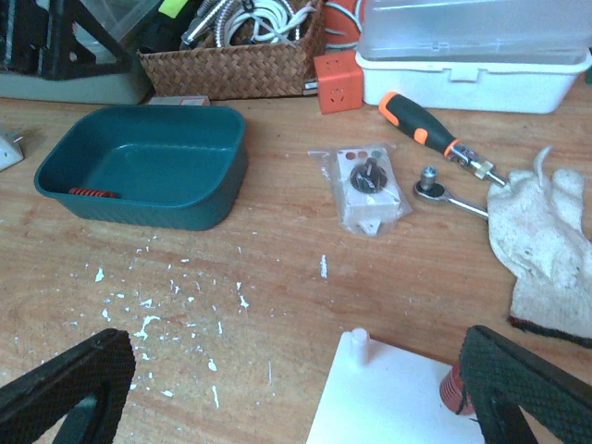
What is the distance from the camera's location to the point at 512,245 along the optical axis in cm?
33.9

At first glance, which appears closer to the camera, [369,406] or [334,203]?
[369,406]

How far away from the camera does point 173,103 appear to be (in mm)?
556

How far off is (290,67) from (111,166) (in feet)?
0.951

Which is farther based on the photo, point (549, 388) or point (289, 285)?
point (289, 285)

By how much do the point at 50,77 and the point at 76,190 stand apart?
221 mm

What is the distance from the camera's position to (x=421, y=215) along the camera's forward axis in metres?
0.395

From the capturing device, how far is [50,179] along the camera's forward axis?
0.436 metres

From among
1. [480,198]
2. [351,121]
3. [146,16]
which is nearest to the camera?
[480,198]

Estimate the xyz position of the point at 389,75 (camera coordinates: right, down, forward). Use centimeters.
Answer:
(12.6, -18.8, 46.4)

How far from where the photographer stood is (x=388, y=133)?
0.480 metres

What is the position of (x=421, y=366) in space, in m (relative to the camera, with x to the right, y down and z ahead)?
(0.105, 0.119, 0.291)

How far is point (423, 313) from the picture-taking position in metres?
0.332

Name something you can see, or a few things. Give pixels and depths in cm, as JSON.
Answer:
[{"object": "deep teal plastic tray", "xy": [142, 166], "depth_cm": 49.9}]

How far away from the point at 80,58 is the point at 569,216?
0.502 meters

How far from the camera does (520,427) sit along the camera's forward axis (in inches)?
3.07

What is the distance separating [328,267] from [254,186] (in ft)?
0.493

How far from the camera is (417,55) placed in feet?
1.434
